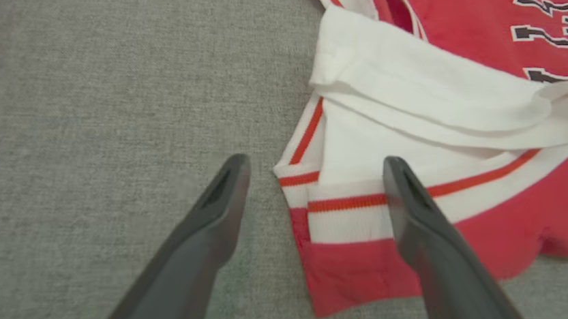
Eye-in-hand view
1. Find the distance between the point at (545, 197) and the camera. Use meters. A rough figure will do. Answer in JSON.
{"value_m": 0.13}
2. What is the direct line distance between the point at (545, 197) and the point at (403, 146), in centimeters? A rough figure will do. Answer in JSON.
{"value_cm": 6}
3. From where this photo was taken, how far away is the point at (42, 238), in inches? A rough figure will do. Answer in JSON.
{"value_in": 5}
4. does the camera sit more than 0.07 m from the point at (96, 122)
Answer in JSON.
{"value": true}
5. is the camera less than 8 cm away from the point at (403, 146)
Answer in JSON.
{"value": false}
